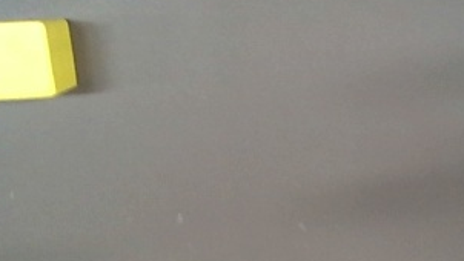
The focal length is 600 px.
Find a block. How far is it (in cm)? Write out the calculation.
Location: (22, 57)
Edges: (20, 20), (24, 98)
Apparent size = √((24 − 20)² + (98 − 20)²) = 78 px
Real size ≈ 5.0 cm
Depth = focal length × real size ÷ apparent size = 600 × 5.0 ÷ 78 = 38.5 cm
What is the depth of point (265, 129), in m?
0.457
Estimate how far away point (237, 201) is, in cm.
47.1
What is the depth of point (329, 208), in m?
0.477
